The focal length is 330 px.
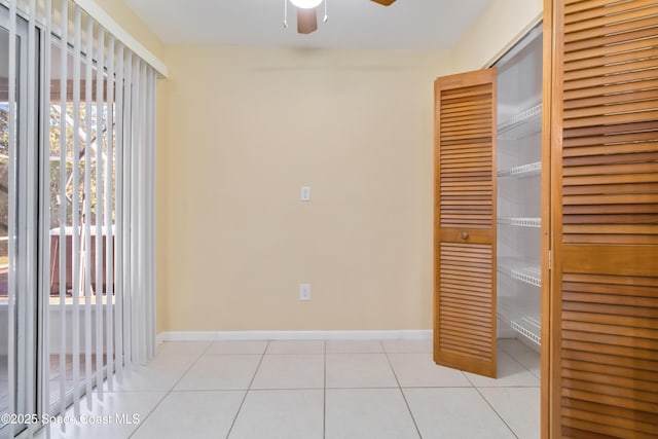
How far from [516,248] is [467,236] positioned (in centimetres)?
82

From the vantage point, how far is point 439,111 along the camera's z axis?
223 cm

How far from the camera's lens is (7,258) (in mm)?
1353

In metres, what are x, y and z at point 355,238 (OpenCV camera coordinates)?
(0.22, 0.15, 2.68)

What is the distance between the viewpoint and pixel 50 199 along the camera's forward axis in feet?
4.98

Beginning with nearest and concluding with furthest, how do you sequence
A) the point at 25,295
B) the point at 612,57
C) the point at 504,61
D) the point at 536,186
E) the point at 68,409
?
the point at 612,57 → the point at 25,295 → the point at 68,409 → the point at 504,61 → the point at 536,186

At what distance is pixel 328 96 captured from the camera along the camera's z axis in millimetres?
2648

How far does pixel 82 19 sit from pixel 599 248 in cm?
262

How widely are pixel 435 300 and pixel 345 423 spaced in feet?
3.42

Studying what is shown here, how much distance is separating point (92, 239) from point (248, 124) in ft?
4.51

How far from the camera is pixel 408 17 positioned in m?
2.25

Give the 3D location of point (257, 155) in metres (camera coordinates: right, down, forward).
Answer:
(-0.58, -0.52, 2.64)

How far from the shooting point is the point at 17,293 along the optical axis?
1.40 meters

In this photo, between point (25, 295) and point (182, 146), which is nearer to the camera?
point (25, 295)

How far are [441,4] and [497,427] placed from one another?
97.4 inches

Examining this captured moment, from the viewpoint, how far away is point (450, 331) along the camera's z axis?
2.23m

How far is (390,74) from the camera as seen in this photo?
2.66 meters

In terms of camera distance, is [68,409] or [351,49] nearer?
[68,409]

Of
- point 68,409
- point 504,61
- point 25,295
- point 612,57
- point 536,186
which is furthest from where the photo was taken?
point 536,186

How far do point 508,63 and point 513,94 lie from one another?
27cm

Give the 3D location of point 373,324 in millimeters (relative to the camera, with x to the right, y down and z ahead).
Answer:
(370, 868, 2695)

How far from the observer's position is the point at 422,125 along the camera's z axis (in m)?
2.66
